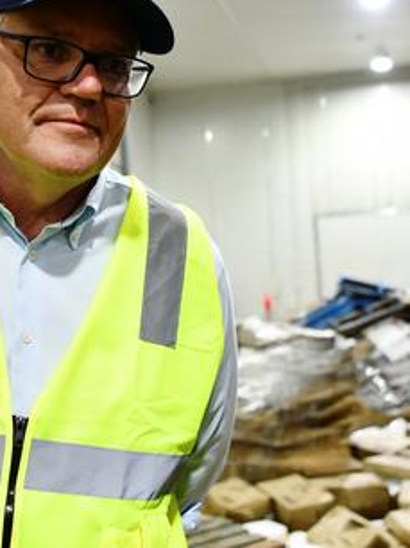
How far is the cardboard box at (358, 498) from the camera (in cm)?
419.1
